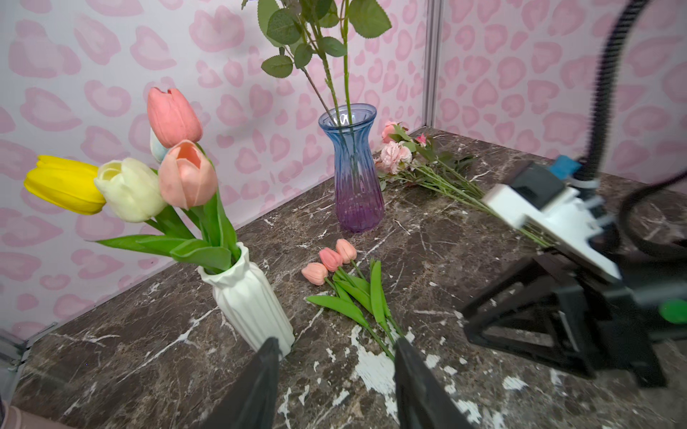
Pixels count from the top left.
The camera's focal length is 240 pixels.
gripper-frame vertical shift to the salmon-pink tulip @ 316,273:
19 cm down
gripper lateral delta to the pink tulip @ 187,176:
9 cm left
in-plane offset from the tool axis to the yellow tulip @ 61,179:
19 cm left / 3 cm up
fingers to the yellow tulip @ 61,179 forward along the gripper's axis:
9 cm
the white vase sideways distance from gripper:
10 cm left
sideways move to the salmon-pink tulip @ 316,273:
3 cm left
